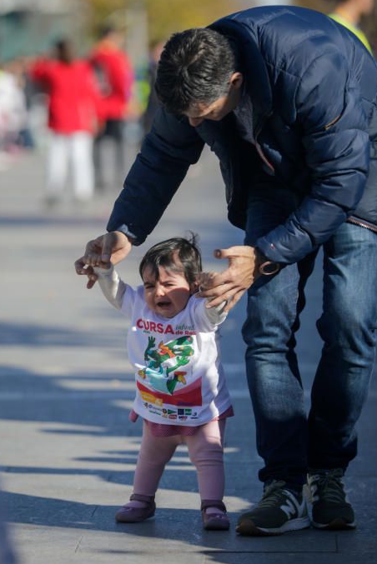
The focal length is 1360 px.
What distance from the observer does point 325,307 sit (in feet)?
14.1

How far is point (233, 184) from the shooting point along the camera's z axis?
4.33 meters

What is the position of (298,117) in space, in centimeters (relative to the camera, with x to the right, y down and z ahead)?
(32, -48, 398)

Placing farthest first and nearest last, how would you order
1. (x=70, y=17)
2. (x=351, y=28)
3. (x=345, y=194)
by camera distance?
(x=70, y=17)
(x=351, y=28)
(x=345, y=194)

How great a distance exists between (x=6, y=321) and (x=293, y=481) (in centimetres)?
486

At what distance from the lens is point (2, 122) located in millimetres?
30282

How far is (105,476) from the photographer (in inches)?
204

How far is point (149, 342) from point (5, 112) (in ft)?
87.8

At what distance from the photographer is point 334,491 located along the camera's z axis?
14.6 ft

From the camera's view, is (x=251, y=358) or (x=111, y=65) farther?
(x=111, y=65)

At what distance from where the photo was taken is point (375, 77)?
4.21 meters

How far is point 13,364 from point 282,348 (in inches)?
133

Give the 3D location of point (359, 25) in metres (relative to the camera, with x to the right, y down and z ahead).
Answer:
(1.03, -1.56, 8.26)

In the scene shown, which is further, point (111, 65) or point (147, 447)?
point (111, 65)

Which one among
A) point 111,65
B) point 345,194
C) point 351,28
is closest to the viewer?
point 345,194

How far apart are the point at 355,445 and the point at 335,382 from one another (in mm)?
272

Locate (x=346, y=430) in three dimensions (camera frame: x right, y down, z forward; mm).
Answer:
(514, 483, 4430)

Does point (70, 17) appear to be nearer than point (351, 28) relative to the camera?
No

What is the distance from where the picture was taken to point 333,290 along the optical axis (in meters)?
4.28

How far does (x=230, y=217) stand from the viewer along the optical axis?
456cm

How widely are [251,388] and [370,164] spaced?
0.83m

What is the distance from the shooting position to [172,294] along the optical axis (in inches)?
174

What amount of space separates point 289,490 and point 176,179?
3.62 ft
